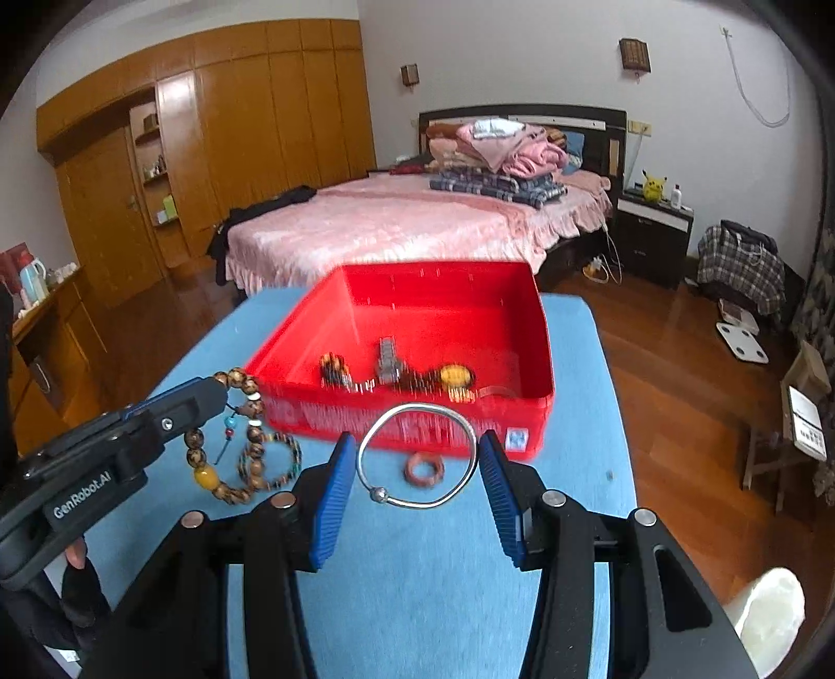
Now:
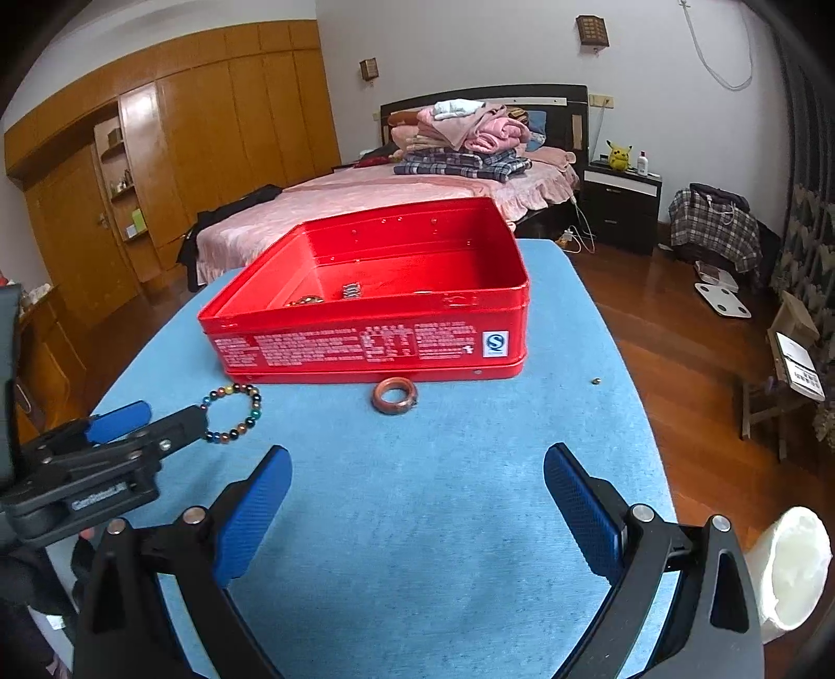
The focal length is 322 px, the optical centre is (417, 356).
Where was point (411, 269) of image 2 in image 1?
[445, 324]
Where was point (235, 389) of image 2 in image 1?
[276, 438]
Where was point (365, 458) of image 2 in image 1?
[396, 524]
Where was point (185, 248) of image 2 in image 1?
[215, 243]
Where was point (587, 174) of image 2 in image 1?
[621, 202]
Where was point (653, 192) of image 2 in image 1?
[684, 227]
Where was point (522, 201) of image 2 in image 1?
[554, 228]
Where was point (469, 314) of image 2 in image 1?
[497, 413]
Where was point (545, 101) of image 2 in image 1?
[584, 123]
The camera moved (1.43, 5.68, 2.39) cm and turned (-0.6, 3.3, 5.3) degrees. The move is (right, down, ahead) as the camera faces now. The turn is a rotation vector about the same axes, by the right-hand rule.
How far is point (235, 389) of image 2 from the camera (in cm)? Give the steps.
Same point in image 1: (276, 438)
Lens distortion: too large to triangulate
Estimated depth ≈ 23.4 cm
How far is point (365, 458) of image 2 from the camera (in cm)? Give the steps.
Same point in image 1: (396, 524)
Lens distortion: too large to triangulate
Estimated depth ≈ 17.6 cm
